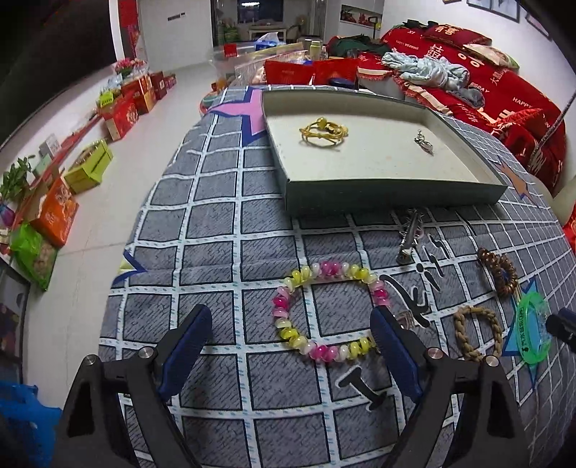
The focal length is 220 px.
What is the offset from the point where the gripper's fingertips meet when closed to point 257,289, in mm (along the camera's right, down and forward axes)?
(-20, -8, 4)

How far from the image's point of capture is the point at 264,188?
0.604 feet

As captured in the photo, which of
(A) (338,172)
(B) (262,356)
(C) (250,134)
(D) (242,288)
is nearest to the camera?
(B) (262,356)

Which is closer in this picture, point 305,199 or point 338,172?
point 305,199

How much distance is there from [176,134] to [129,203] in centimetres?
70.8

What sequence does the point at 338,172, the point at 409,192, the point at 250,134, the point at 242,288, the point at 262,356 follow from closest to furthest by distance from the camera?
the point at 262,356 → the point at 242,288 → the point at 409,192 → the point at 338,172 → the point at 250,134

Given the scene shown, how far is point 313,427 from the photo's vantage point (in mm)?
90

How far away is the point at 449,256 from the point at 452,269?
0.040 ft

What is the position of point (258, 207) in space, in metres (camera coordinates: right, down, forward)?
(-0.025, -0.031, 0.172)

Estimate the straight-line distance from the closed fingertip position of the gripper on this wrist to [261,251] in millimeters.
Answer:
42

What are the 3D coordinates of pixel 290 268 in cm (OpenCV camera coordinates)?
(0.0, 1.4, 14.3)

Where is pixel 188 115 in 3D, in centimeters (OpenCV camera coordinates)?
(-87.2, -112.3, 151.7)

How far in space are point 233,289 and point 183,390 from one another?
72 millimetres

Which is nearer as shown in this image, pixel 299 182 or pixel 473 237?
pixel 299 182

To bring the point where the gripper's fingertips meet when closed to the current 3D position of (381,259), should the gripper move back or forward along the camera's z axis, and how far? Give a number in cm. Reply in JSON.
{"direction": "forward", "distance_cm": 1.9}

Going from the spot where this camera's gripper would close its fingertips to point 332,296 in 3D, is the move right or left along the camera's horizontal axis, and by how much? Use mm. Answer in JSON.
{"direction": "right", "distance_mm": 26}

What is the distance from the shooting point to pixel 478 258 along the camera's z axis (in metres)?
0.154

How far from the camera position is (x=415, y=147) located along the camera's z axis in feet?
0.798

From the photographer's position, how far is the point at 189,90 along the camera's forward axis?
198.1 centimetres

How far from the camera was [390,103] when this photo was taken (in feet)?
0.917

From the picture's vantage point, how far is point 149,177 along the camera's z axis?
1.055m

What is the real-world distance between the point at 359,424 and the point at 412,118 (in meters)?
0.421

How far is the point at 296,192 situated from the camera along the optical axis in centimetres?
14.4

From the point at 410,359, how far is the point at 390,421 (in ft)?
0.217

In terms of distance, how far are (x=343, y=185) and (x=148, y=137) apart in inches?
72.25

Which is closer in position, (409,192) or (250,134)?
(409,192)

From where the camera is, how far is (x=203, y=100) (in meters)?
0.737
